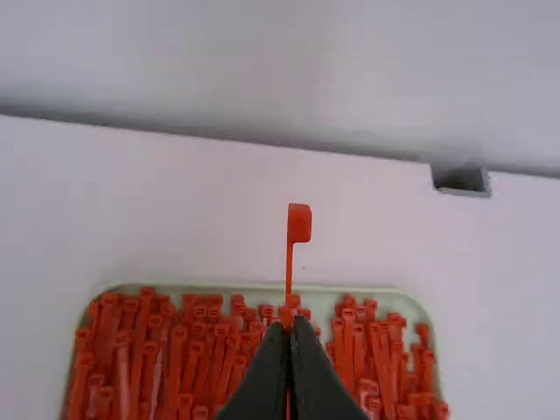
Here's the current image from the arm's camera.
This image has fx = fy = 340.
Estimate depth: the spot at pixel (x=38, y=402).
8.3 in
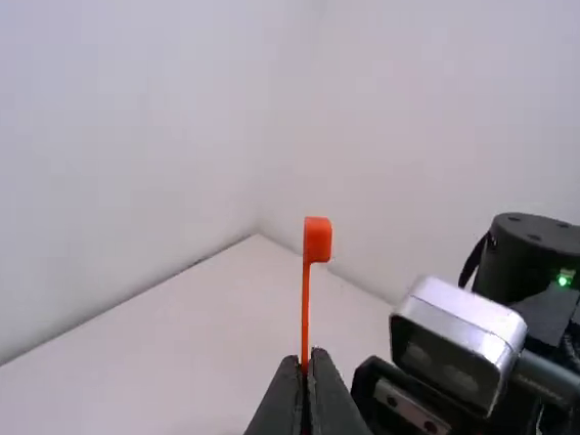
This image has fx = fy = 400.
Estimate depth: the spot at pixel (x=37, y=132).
17.0 in
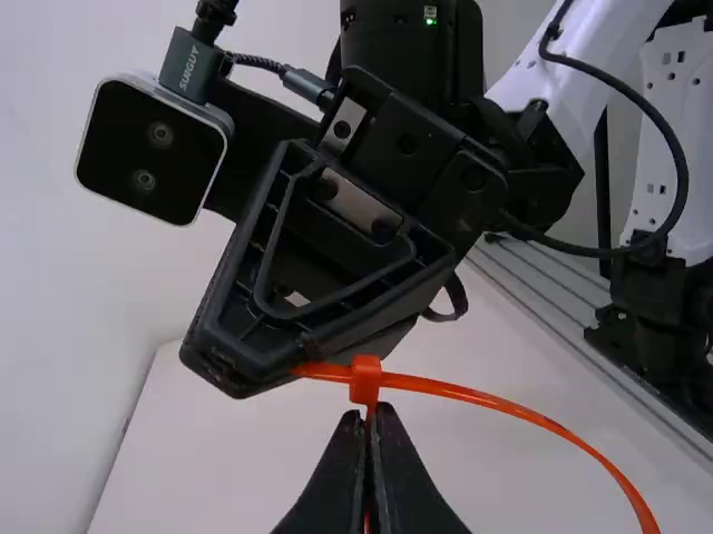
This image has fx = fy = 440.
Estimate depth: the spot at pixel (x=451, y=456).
19.4 in
